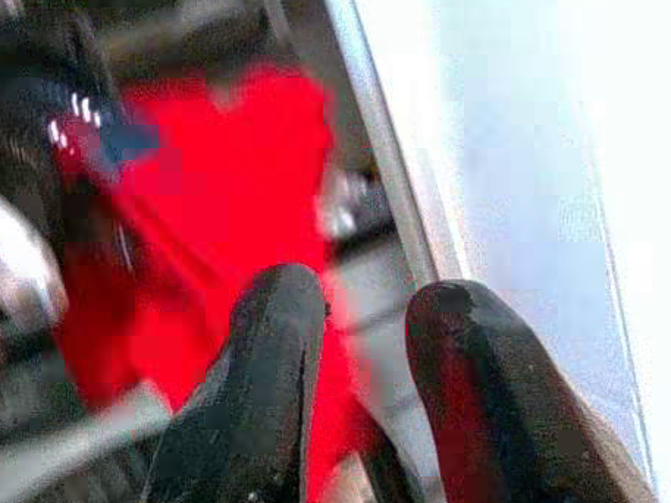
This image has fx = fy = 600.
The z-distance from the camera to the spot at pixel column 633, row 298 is 29 centimetres.
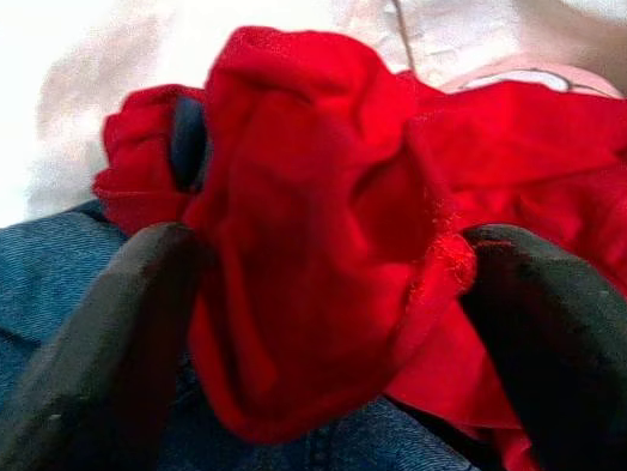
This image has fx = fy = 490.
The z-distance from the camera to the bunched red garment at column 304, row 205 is 10 centimetres.
